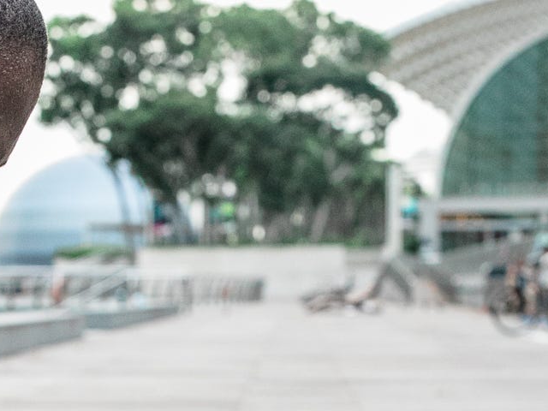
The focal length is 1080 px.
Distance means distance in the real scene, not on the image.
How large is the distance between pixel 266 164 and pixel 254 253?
4.05m

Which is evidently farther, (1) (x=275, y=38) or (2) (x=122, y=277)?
(1) (x=275, y=38)

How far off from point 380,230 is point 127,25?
4091cm

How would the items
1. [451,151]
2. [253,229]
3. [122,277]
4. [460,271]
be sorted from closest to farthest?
[122,277]
[460,271]
[253,229]
[451,151]

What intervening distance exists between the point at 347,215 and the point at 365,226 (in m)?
9.58

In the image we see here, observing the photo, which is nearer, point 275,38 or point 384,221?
point 275,38

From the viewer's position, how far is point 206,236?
46181 millimetres

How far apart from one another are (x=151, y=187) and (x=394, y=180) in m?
25.7

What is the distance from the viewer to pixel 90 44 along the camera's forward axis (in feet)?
131

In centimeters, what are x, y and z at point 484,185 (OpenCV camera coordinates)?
(1240, -120, 6606)

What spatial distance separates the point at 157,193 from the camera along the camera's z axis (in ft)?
144

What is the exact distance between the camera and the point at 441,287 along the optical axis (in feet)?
111

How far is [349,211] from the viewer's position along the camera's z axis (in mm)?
67948

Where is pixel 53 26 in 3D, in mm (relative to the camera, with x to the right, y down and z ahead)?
(-8502, -6960, 41051)

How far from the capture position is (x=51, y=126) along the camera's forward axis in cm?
4129

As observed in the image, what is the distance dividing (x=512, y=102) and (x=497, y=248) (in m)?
31.2

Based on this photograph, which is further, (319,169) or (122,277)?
(319,169)

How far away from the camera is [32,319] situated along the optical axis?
1277 cm

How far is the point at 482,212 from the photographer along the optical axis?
2561 inches

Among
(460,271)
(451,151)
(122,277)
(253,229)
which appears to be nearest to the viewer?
(122,277)

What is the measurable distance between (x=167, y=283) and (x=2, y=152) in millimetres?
33688

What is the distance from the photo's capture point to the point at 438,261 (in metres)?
41.6

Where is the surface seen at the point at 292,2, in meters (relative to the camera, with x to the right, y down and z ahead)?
(0.76, -8.53, 45.78)
